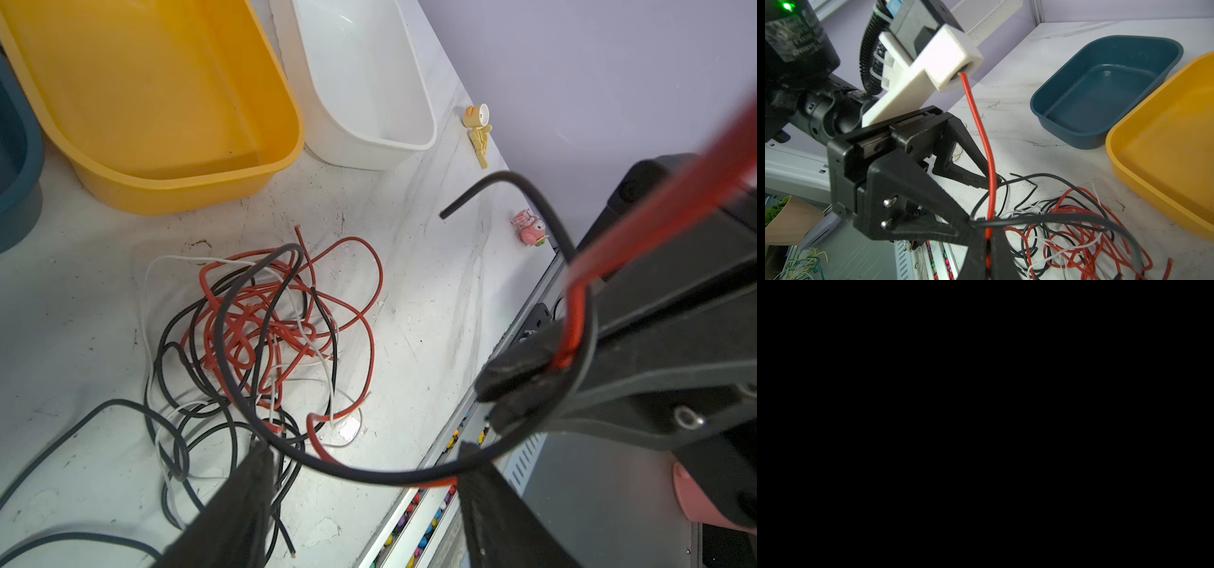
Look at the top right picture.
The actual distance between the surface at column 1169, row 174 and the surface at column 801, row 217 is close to 0.957 m.
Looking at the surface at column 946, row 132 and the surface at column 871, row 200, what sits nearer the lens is the surface at column 871, row 200.
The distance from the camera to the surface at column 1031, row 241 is 0.259 m.
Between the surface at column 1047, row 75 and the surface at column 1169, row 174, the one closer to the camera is the surface at column 1169, row 174.
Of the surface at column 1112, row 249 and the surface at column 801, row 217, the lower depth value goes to the surface at column 1112, row 249.
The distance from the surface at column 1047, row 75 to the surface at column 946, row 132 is 0.417 m.
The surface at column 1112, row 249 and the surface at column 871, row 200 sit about 0.288 m from each other.
